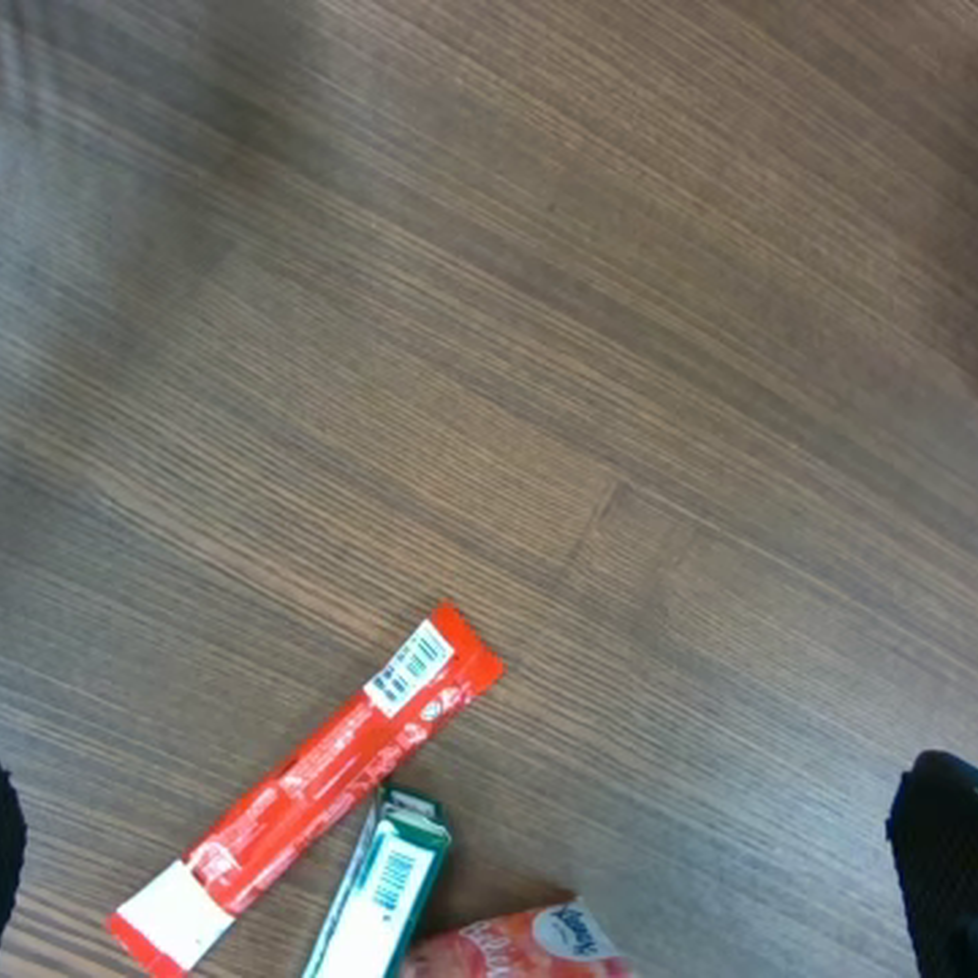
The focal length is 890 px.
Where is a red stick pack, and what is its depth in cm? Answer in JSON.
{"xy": [172, 922], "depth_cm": 29.1}
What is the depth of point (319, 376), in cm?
30.9
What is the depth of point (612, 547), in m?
0.33
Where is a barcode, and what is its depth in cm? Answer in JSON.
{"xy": [425, 650], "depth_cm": 31.1}
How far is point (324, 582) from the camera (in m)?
0.31
